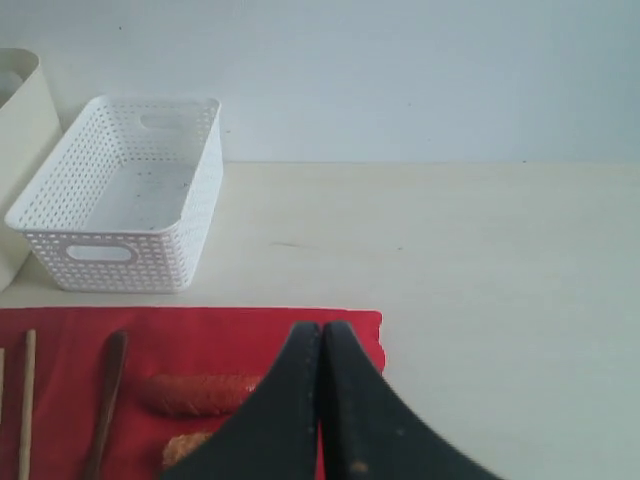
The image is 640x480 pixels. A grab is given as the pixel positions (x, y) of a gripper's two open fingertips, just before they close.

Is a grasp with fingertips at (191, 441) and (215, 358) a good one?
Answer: No

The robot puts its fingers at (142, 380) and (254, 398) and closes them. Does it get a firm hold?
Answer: Yes

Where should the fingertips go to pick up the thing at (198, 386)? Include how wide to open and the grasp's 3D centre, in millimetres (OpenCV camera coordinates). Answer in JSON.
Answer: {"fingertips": [[193, 425], [202, 372]], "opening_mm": 40, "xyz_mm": [-91, 135, 377]}

